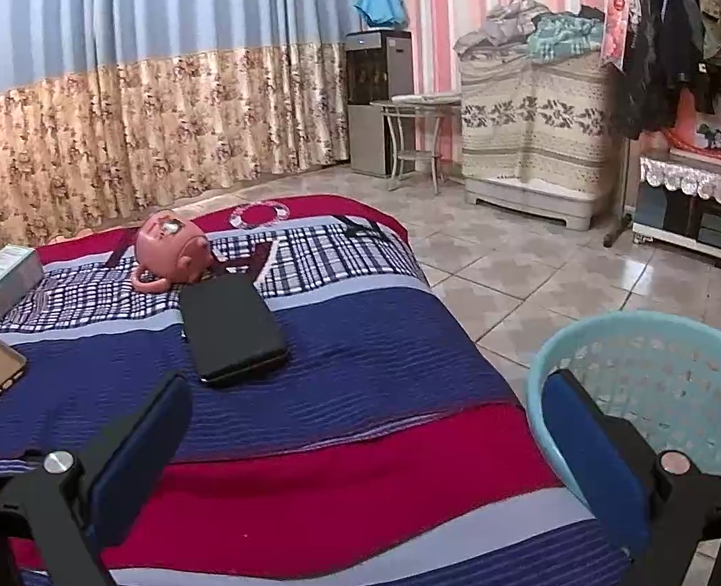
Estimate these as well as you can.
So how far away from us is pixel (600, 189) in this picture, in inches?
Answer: 70.4
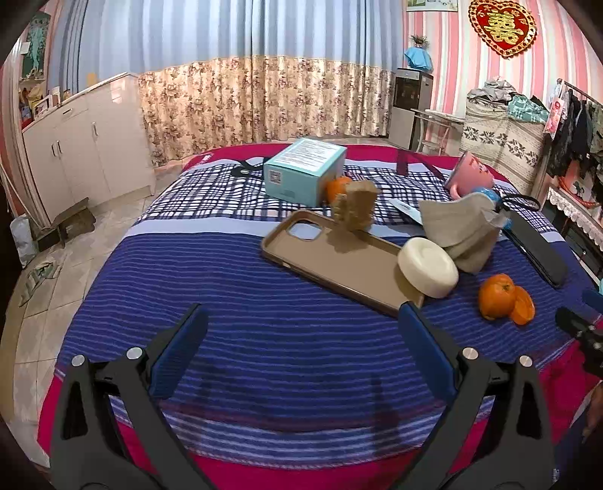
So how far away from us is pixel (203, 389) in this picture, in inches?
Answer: 4.4
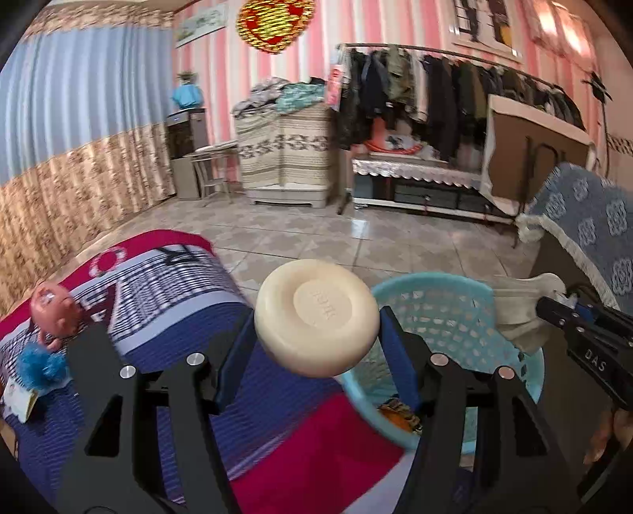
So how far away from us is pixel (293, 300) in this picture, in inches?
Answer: 4.2
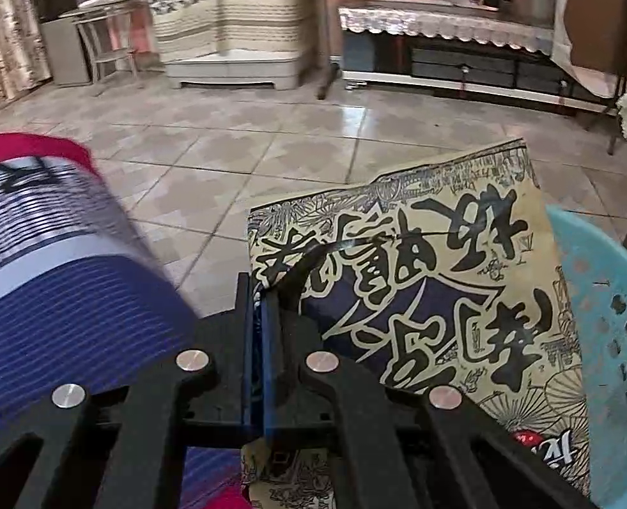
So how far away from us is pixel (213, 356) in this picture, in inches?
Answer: 3.2
